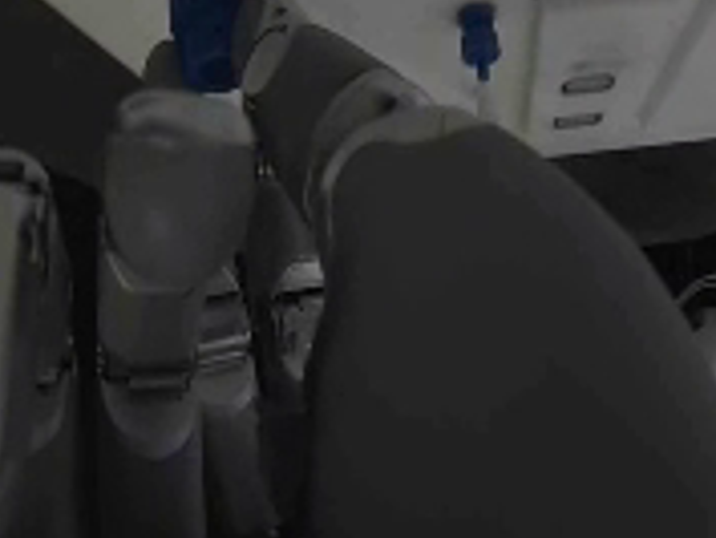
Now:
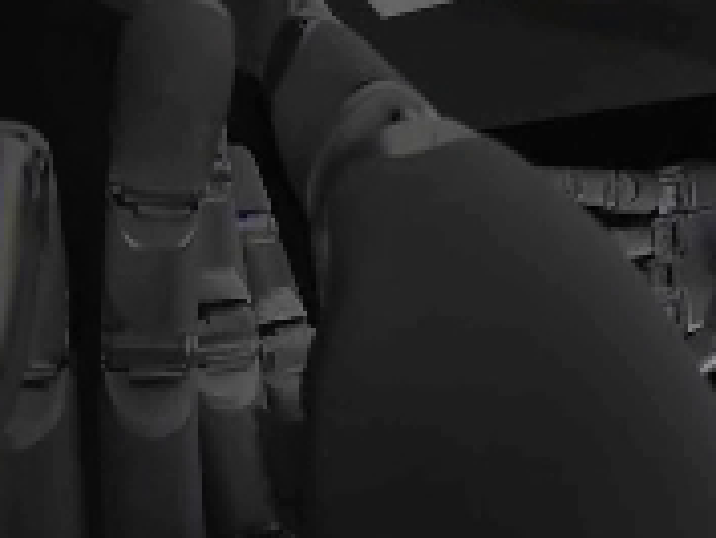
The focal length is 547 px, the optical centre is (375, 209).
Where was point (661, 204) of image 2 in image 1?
hidden
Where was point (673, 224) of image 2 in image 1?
hidden
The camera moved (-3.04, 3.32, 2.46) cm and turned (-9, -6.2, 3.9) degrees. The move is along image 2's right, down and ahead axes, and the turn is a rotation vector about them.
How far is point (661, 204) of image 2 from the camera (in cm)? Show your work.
In image 1: hidden, so can't triangulate
Depth by eye ≈ 31.9 cm
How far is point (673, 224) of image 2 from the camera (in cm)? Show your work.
In image 1: hidden, so can't triangulate
Depth by eye ≈ 31.8 cm
